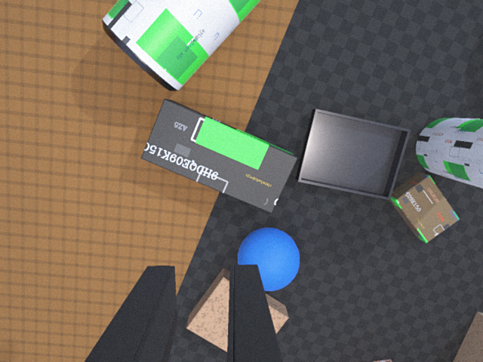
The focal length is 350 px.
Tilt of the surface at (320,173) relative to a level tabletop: 0 deg
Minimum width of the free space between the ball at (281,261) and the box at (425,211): 4.0in
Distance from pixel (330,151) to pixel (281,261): 4.5in
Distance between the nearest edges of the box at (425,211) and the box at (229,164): 4.1in
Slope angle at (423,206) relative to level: 0 deg
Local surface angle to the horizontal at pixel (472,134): 90 deg
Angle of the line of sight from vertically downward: 12 deg
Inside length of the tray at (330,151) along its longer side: 3.3in
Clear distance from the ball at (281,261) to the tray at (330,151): 1.9in
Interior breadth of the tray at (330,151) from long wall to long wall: 2.5in
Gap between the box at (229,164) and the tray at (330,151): 0.4in
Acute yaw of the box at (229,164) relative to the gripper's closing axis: 24 deg
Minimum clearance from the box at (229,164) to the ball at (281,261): 0.7in
